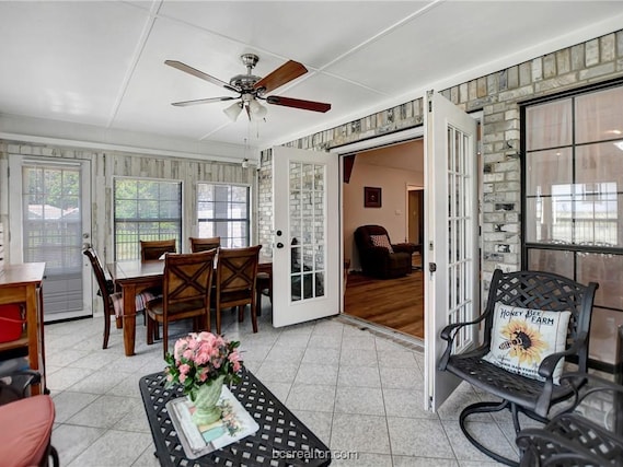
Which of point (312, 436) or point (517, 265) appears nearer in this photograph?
point (312, 436)

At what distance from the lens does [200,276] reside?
3.04 meters

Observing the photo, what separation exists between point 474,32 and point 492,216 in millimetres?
1288

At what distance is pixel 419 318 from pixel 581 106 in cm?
264

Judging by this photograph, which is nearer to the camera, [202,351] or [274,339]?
[202,351]

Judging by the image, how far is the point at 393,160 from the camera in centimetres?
727

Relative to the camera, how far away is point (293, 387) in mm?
2390

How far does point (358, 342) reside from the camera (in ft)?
10.6

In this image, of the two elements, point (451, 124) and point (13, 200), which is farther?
point (13, 200)

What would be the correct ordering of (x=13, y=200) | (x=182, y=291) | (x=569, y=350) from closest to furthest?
(x=569, y=350)
(x=182, y=291)
(x=13, y=200)

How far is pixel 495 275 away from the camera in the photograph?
7.05 ft

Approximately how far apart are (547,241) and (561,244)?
3.2 inches

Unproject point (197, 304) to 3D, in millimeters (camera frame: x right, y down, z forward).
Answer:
(-1102, 690, 3117)

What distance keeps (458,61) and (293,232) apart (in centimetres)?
225

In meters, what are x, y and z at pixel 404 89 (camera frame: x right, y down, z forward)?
(0.88, -1.37, 3.02)

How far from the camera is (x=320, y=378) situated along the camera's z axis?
2.51 m

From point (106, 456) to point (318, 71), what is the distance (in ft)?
9.57

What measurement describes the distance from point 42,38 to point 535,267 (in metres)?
3.79

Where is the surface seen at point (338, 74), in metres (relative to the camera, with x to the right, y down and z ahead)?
(0.23, -1.35, 2.72)

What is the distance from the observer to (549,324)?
1809 mm

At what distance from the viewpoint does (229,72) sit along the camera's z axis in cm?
264

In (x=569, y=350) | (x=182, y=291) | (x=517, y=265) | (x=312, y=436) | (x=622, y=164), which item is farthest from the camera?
(x=182, y=291)

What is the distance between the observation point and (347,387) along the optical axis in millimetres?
2379
